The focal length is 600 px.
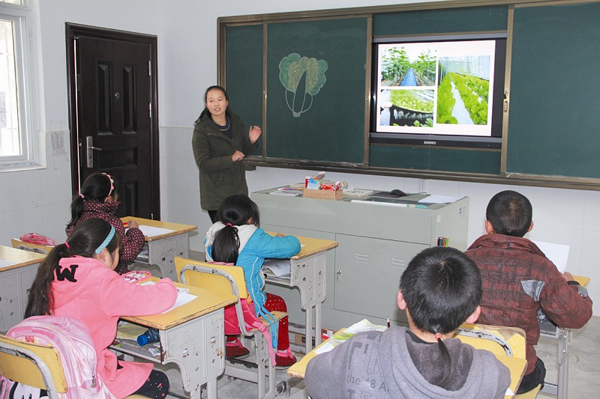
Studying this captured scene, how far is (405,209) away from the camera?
365 centimetres

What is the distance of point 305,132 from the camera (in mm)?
5297

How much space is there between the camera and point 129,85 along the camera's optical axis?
5.86 m

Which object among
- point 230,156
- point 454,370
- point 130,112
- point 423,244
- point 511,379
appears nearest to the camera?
point 454,370

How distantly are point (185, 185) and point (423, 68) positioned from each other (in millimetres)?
2820

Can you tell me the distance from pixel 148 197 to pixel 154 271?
99 cm

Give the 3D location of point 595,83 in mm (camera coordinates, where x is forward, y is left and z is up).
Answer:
(4082, -2014, 793)

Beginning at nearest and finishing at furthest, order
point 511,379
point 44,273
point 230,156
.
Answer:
1. point 511,379
2. point 44,273
3. point 230,156

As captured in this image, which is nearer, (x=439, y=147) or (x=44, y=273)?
(x=44, y=273)

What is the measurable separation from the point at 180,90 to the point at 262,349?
3791mm

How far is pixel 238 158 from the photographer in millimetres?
4332

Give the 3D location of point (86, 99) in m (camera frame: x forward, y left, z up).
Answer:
(5.41, 1.93, 0.90)

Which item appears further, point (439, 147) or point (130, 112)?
point (130, 112)

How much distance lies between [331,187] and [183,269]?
1.44 meters

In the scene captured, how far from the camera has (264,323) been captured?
3.04m

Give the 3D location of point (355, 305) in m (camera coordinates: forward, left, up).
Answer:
(3.89, -0.36, -0.69)

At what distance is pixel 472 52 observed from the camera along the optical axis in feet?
14.6

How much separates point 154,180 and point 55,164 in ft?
4.06

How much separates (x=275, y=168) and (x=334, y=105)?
94cm

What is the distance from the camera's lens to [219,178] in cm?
456

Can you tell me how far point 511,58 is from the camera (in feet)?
14.1

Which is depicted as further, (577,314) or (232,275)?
(232,275)

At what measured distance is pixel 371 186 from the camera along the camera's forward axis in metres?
5.17
